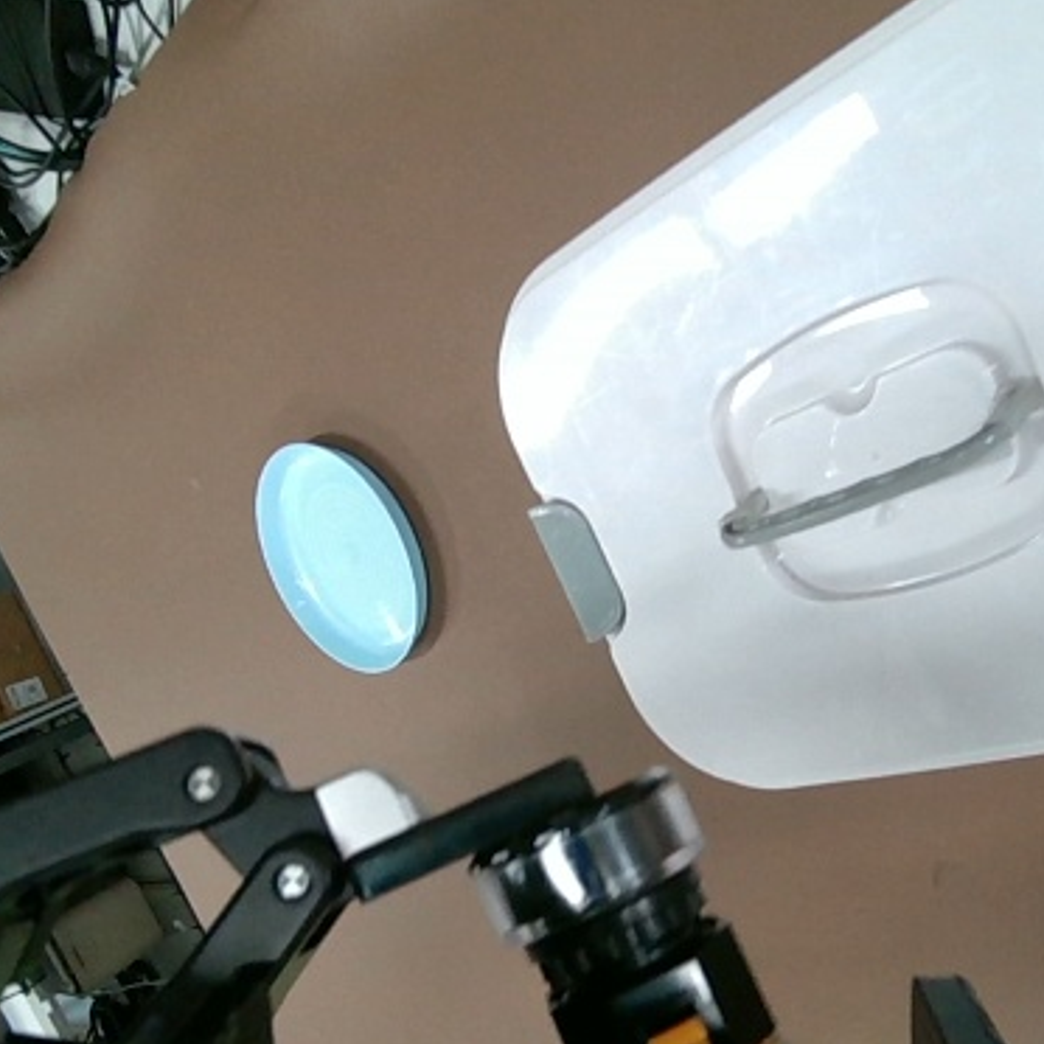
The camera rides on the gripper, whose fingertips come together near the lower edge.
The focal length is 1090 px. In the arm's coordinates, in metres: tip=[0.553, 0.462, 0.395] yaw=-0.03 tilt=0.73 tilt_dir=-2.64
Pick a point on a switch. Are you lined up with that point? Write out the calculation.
Switch: at (658, 1008)
Spot straight below the gripper: (599, 992)
Gap right in the picture ~ 0.007 m
Gap up in the picture ~ -0.003 m
Picture right, in the arm's axes = (cos(yaw), sin(yaw)) = (cos(-0.03), sin(-0.03)) = (1.000, -0.030)
Picture up, in the arm's axes = (-sin(yaw), cos(yaw)) = (0.030, 1.000)
Move = gap right * picture right + gap up * picture up = 0.007 * (1.000, -0.030) + (-0.003) * (0.030, 1.000) = (0.007, -0.003) m
Goal = tip + move = (0.553, 0.462) + (0.007, -0.003) = (0.560, 0.459) m
Length of the move = sqrt(0.007**2 + (-0.003)**2) = 0.008 m
Lined up (within 0.02 m)? 0.008 < 0.02, so yes
